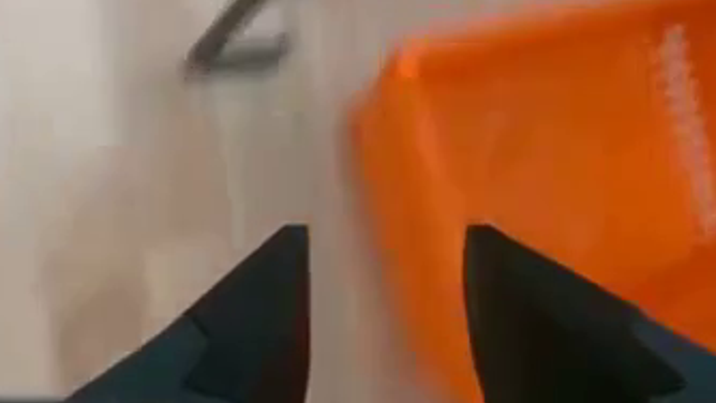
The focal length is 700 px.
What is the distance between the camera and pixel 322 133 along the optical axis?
1.255ft

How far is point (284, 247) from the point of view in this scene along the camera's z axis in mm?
99

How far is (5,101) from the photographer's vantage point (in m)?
0.310

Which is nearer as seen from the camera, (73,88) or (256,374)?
(256,374)

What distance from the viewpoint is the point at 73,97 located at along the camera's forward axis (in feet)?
1.061

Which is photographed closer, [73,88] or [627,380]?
[627,380]

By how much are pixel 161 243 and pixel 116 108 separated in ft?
0.231

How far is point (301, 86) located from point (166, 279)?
0.408 feet

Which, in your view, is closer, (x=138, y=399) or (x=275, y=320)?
(x=138, y=399)

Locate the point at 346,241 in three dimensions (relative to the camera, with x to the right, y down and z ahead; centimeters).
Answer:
(-0.7, 2.1, 39.0)

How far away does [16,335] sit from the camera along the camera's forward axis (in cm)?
31.5

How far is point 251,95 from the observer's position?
0.364 m

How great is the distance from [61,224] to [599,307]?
0.963 ft

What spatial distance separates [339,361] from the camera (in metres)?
0.389

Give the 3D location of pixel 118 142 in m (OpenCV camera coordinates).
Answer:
(-0.118, -0.029, 0.334)

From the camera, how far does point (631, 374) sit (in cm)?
6.7

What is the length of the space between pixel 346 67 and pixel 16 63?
17.2cm
